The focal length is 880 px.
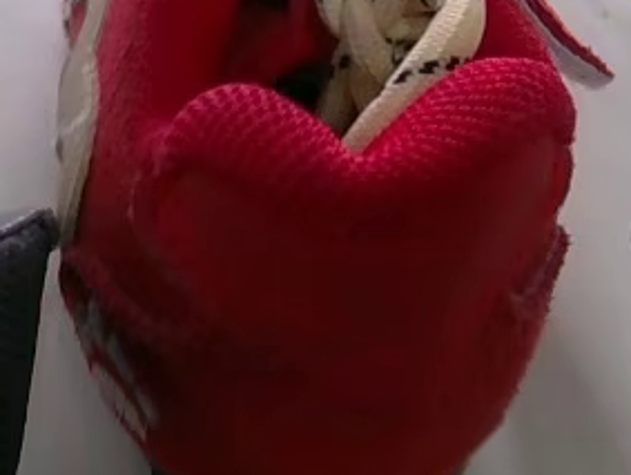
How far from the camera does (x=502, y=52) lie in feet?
0.301

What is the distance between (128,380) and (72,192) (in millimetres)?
21

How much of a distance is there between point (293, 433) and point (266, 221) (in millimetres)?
26

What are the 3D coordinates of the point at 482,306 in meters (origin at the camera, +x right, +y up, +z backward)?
(0.016, -0.006, -0.084)

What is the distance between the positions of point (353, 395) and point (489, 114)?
0.029 meters

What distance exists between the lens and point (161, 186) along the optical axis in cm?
7.4

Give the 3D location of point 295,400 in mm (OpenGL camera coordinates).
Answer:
(-2, -15, -84)

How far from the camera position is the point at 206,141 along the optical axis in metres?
0.071

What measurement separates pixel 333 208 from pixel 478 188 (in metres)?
0.013

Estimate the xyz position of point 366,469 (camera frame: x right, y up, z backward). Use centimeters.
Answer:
(0.5, -2.4, -9.1)

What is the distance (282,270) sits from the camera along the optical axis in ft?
0.242

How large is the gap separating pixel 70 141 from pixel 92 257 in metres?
0.014

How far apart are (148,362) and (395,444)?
26mm

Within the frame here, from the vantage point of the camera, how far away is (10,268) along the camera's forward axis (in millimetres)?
86

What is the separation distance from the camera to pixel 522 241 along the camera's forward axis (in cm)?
8.3

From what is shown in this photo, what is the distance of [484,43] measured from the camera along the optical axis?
9.3 cm

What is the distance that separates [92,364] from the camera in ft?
0.327

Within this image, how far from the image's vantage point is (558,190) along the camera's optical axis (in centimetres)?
8.4
